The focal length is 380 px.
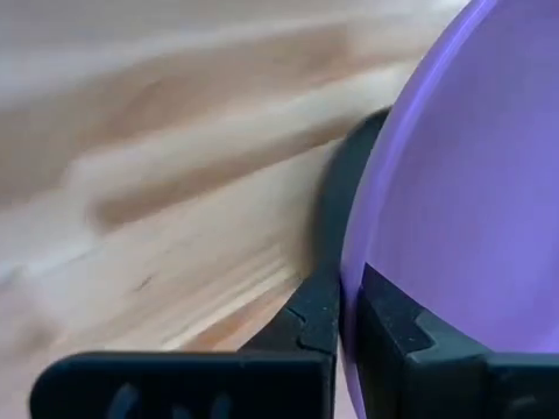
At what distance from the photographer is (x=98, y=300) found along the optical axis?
225 millimetres

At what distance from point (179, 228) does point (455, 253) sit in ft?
0.561

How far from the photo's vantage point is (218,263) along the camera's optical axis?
268 millimetres

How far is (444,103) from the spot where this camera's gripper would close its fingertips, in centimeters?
6.1

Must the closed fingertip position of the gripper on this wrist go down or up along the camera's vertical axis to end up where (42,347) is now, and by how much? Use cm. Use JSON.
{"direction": "down", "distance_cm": 5.4}

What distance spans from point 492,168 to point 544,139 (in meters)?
0.026

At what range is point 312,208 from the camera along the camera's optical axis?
1.025 feet

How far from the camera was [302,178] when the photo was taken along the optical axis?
0.301m

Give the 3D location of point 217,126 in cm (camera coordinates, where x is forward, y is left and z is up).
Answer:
(25.3, 4.0, 5.5)

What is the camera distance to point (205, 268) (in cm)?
26.3

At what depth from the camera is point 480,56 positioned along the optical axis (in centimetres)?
11.0

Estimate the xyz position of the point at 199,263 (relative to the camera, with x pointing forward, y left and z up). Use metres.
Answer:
(0.259, 0.053, -0.037)

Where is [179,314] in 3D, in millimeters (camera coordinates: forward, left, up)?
(256, 66, -70)

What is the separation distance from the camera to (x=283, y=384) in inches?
1.36

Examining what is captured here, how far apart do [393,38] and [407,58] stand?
2.7 centimetres

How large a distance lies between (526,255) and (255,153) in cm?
18.2

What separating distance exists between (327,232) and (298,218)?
0.036m

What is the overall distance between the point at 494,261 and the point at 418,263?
46 mm

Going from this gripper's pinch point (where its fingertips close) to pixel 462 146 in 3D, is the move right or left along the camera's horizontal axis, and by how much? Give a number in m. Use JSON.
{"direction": "right", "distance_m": 0.043}

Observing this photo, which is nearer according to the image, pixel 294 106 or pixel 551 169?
pixel 551 169

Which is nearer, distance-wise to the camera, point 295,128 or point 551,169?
point 551,169

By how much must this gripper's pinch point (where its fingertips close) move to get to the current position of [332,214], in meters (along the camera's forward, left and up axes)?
(0.218, -0.027, 0.015)

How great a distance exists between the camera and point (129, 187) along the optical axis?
0.227m

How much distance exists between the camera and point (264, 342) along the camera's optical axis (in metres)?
0.061

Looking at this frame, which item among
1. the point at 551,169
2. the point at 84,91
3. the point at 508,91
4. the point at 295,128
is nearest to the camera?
the point at 508,91

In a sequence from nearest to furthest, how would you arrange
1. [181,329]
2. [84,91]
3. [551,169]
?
[551,169]
[84,91]
[181,329]
